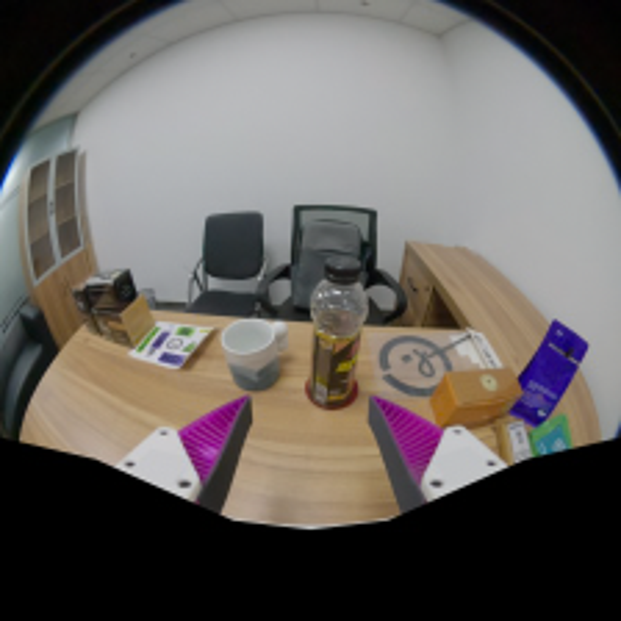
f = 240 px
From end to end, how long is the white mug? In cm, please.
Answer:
Roughly 11.7 centimeters at its longest.
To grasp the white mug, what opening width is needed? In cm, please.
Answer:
Just about 7.6 centimeters.
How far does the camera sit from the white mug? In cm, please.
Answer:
35.2 centimeters.
